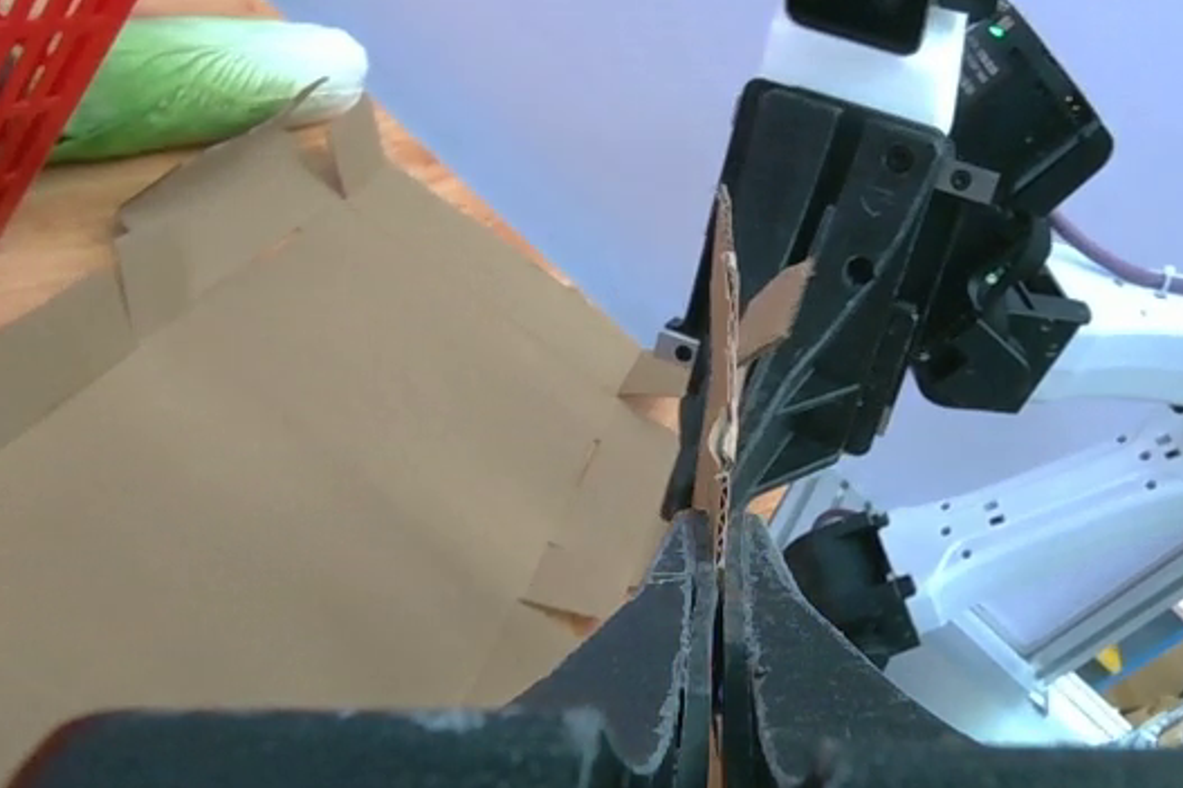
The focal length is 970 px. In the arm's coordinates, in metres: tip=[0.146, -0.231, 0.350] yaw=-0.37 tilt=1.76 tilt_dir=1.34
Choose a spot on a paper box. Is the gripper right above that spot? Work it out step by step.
Paper box: pixel (270, 483)
Going straight down, the gripper lands: below the image
Gap right in the image ≈ -0.059 m
Gap up in the image ≈ 0.285 m
Image right, in the arm's axes = (cos(yaw), sin(yaw)) = (cos(-0.37), sin(-0.37)) = (0.932, -0.362)
Image up, in the arm's axes = (-sin(yaw), cos(yaw)) = (0.362, 0.932)
Move = gap right × image right + gap up × image up = -0.059 × (0.932, -0.362) + 0.285 × (0.362, 0.932) = (0.048, 0.287) m
Target = tip + move = (0.146, -0.231) + (0.048, 0.287) = (0.194, 0.056) m
Length of the move = √(0.048² + 0.287²) = 0.291 m
Lined up (within 0.02 m)? 0.291 ≥ 0.02, so no
